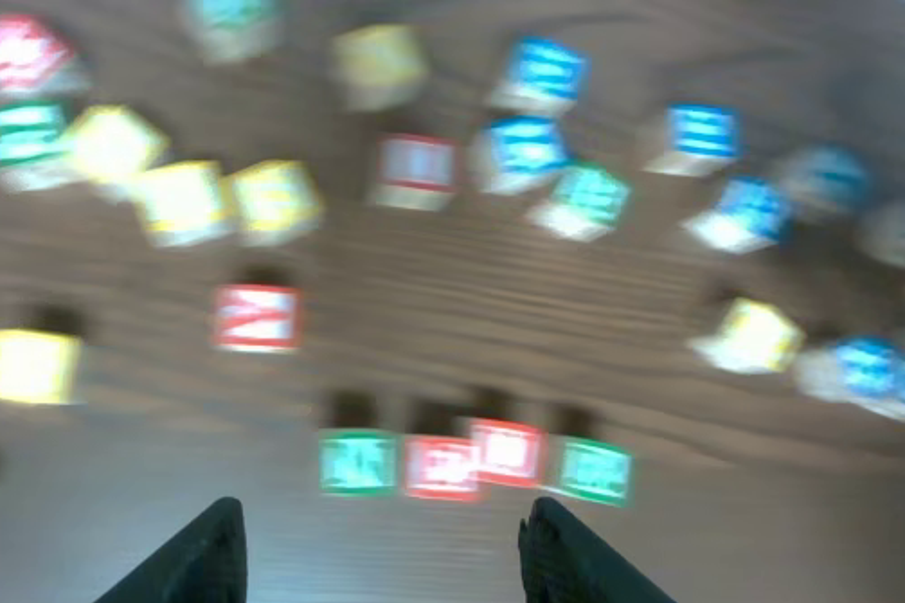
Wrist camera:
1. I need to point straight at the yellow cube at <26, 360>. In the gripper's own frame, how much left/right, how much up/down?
15.5 centimetres to the left and 5.5 centimetres down.
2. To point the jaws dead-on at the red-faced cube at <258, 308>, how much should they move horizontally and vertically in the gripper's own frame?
5.8 centimetres to the left and 4.4 centimetres down.
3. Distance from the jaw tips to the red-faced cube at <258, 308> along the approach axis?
18.2 centimetres.
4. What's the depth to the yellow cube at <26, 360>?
25.5 centimetres.
